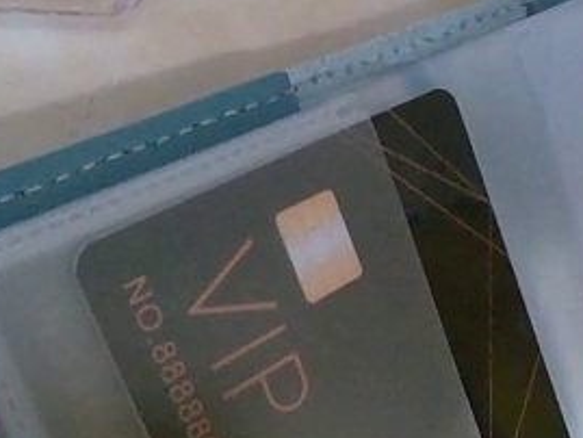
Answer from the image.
(1) Give me the depth of the dark credit card at (274, 384). Measure in inches.
Solution: 3.7
(2) Measure the straight-line distance from the spot at (271, 436) to the dark credit card at (274, 384). Measure in inches.
Solution: 0.2
(3) What's the length of the vector from the spot at (441, 55) to the spot at (538, 287)? Measure in inches.
Solution: 1.3
(4) Say which is more distant from the camera: the spot at (271, 436) or the spot at (441, 55).
Solution: spot at (441, 55)
(5) is the spot at (538, 287) further away than 10 inches from cam
Solution: no
(6) Please tell me whether the spot at (33, 387) or the spot at (209, 42) is farther from the camera.
Solution: spot at (209, 42)
